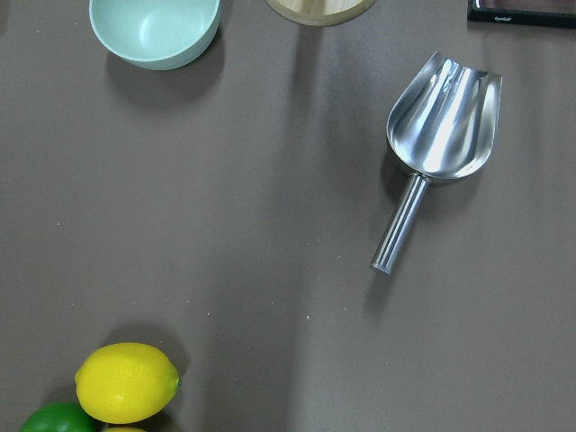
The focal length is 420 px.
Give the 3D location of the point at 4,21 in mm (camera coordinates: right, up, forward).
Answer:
(-340, 232, 495)

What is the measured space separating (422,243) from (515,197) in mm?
101

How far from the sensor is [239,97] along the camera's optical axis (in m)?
0.451

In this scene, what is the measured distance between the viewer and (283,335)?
403 millimetres

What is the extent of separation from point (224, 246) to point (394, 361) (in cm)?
19.8

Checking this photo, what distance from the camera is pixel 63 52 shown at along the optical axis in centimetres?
48.0

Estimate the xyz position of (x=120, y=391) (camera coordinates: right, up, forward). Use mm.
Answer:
(-142, -149, 348)

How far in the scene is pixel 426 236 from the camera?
408 mm

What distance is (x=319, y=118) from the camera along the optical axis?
43.9 cm

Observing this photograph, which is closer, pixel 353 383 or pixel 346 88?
pixel 353 383

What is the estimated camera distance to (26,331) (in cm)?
42.5

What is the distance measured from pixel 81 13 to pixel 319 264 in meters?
0.403

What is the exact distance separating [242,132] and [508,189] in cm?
27.4

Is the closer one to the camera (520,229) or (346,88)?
(520,229)

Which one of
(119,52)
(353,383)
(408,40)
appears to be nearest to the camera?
(353,383)

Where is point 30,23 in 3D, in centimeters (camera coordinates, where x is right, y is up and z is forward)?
(-30.7, 22.6, 49.1)

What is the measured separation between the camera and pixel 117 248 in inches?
17.01

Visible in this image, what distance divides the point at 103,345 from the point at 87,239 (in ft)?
0.359

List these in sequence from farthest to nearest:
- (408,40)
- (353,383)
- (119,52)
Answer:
(408,40) > (119,52) > (353,383)

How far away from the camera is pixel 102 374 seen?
35.3cm

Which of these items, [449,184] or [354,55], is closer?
[449,184]

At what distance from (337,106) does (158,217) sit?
0.723ft

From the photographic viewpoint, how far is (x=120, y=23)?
449mm
